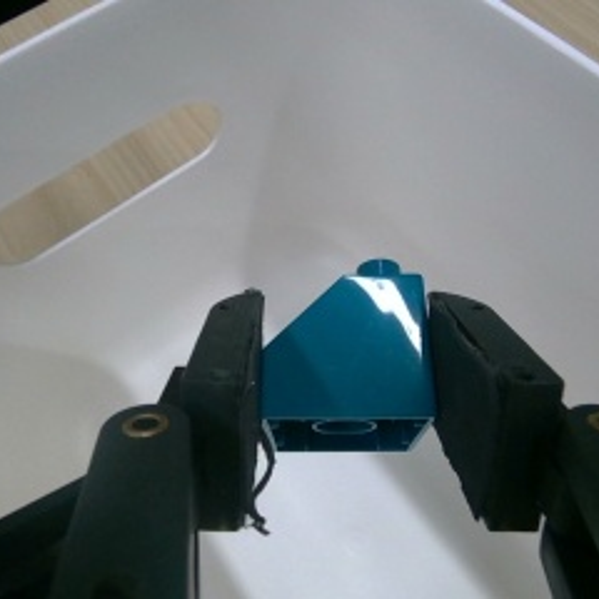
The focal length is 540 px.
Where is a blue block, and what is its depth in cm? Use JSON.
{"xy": [348, 395], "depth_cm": 9.7}
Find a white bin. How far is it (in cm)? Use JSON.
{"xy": [430, 143], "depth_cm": 16.4}
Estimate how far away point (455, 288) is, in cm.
20.4
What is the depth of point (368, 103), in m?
0.171
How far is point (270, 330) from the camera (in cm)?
24.4
